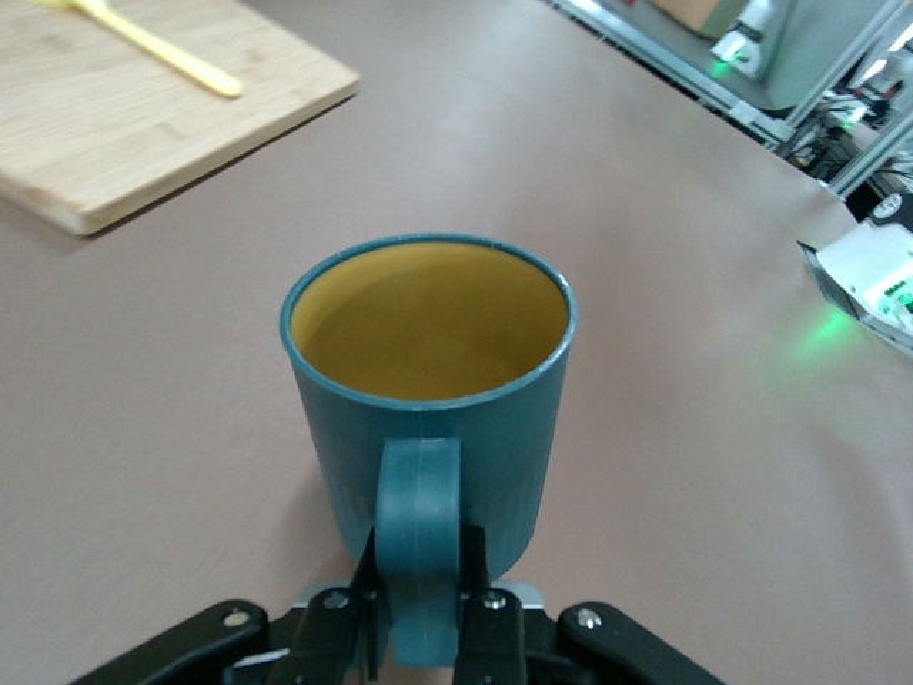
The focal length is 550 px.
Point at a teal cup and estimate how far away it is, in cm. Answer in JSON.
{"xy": [425, 341], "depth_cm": 19.9}
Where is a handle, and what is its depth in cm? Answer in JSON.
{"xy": [417, 527], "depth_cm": 11.9}
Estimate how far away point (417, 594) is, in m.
0.128
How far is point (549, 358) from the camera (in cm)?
14.0
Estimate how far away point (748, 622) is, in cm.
29.8
